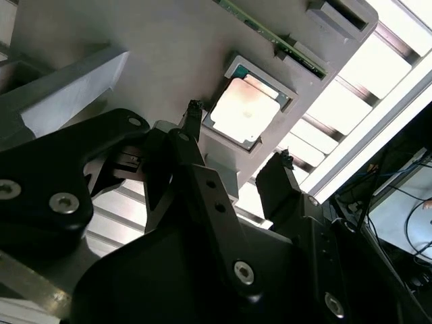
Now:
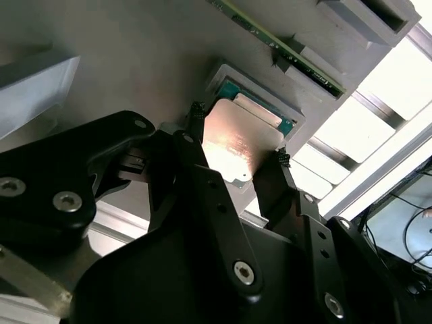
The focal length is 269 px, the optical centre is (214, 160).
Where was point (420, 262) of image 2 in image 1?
[422, 253]
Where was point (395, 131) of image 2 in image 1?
[372, 108]
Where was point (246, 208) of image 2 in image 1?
[254, 174]
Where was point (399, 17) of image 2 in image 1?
[362, 20]
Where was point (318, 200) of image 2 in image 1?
[313, 168]
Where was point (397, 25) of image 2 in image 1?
[361, 26]
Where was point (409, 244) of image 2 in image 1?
[410, 236]
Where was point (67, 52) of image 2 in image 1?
[121, 47]
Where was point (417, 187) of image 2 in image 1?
[416, 179]
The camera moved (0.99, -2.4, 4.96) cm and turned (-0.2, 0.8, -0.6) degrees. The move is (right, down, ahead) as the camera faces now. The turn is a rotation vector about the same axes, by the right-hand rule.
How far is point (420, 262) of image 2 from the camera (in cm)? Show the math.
Match in image 1: (422, 253)
Lens distortion: small
With the camera's turn undone = (422, 253) rotated by (0.2, -0.8, 0.6) degrees = (415, 253)
Disparity in y = 253 - 262 = -9 px, too small to triangulate
Depth by eye: about 135.0 cm
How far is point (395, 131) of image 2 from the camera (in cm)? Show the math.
Match in image 1: (372, 108)
Lens distortion: small
With the camera's turn undone = (372, 108) rotated by (0.2, -0.8, 0.6) degrees = (368, 109)
Disparity in x = 368 - 395 = -27 px
Pixels from centre = 368 - 214 = 154 px
Depth = (focal length * move right - pixels from centre * move ahead) / disparity = (269 * 0.99 - 154 * 4.96) / (-27) = (266.31 - 763.84) / (-27) = -497.53 / (-27) = 18.4 cm
